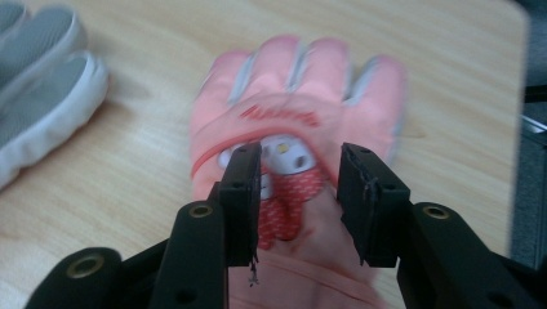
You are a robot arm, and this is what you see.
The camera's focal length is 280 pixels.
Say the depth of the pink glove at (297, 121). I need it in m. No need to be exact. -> 0.12
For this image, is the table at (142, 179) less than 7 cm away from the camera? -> no
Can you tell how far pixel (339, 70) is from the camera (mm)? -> 145
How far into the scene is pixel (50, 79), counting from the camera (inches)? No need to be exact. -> 5
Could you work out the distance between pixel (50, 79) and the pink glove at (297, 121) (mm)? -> 122
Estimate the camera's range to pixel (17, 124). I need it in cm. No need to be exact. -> 13
